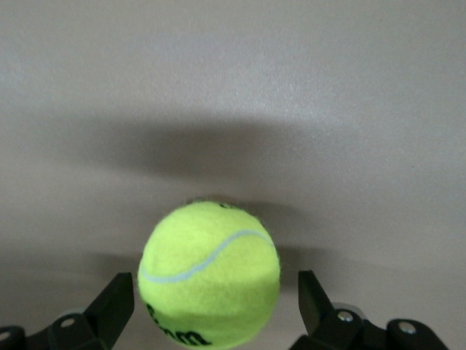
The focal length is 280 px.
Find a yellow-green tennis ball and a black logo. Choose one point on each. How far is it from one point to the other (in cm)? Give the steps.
Yellow-green tennis ball: at (209, 273), depth ≈ 11.4 cm
Black logo: at (191, 338), depth ≈ 11.7 cm
Gap in the image plane ≈ 3.0 cm
Depth gap = 11.7 - 11.4 = 0.3 cm
Distance = √(gap in the image plane² + depth gap²) = √(3.0² + 0.3²) = 3.0 cm
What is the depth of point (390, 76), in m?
0.147
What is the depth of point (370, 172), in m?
0.156
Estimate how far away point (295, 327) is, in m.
0.173
